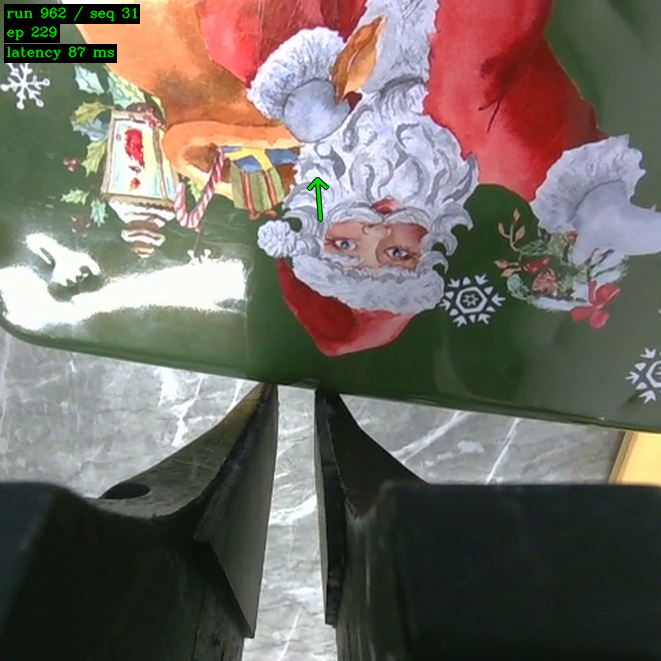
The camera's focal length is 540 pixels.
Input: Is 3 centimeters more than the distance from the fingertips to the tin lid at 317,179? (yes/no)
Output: No
